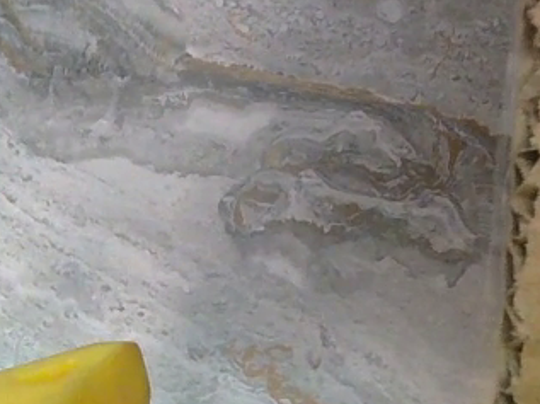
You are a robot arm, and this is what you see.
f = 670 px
| the surface at (350, 244) camera range (millimeters) | 277 |
| depth reading for the surface at (179, 147) (millimeters) | 284 |
| the surface at (241, 386) depth (millimeters) | 286 |
